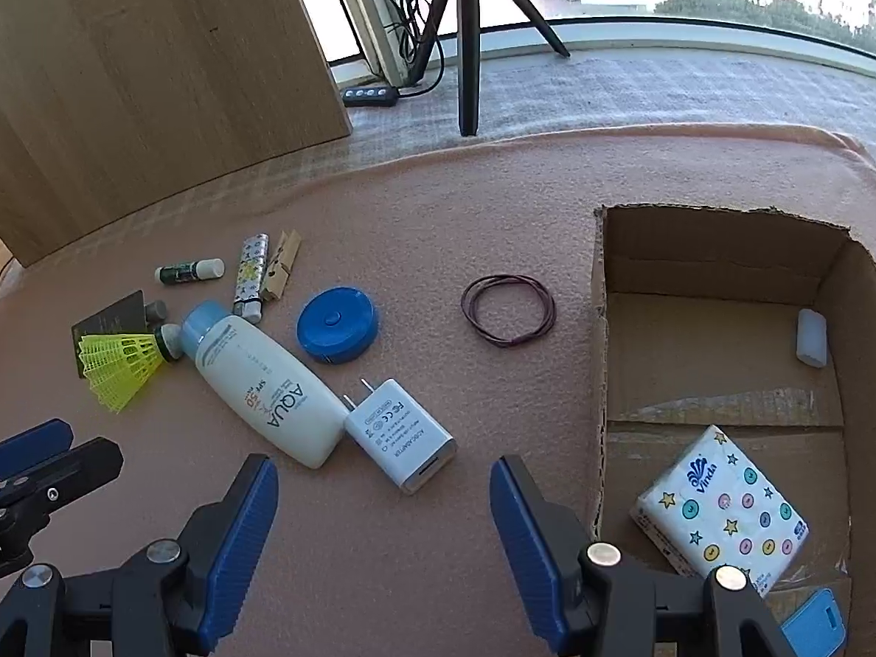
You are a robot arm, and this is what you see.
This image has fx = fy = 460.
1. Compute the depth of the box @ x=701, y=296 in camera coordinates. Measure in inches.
8.3
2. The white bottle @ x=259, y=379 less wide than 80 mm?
yes
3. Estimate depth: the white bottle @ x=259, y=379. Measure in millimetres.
250
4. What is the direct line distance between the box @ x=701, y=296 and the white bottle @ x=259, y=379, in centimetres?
25.7
